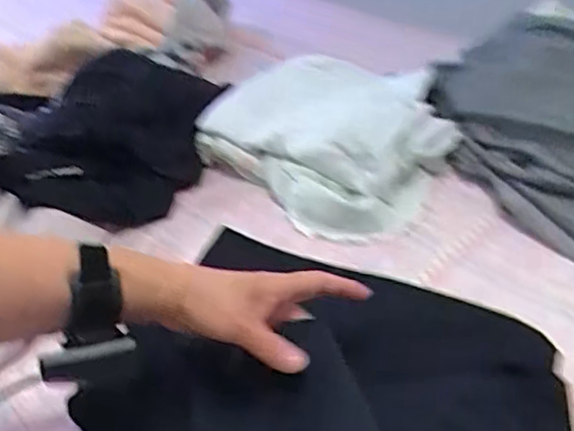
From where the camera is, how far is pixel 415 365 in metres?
0.522

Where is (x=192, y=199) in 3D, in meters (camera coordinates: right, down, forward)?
(-0.116, -0.019, 0.730)

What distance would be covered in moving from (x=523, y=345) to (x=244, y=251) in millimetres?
297

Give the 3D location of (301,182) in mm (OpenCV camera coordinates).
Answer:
(17, -39, 696)

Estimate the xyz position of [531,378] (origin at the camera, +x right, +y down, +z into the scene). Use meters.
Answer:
(0.205, 0.137, 0.512)

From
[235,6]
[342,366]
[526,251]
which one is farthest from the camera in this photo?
[235,6]

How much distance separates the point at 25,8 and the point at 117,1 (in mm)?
261

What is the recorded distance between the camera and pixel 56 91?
0.806 m

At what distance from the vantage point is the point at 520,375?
51.2 cm

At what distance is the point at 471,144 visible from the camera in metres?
0.721

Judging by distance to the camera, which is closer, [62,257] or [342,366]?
[62,257]

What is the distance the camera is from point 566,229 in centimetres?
65.9

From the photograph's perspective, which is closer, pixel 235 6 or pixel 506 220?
pixel 506 220

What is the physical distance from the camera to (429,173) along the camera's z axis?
2.377ft

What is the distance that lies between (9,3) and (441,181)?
0.845 meters

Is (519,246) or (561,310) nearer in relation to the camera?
(561,310)

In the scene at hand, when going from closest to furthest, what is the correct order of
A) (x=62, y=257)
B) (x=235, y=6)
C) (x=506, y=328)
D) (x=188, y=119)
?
(x=62, y=257) < (x=506, y=328) < (x=188, y=119) < (x=235, y=6)

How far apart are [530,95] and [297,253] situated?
0.350 metres

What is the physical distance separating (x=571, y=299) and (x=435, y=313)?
5.91 inches

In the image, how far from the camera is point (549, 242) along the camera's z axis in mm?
662

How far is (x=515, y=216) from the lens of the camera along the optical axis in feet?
2.230

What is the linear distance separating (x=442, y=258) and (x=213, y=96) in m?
0.378

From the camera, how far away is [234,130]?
95.1 centimetres
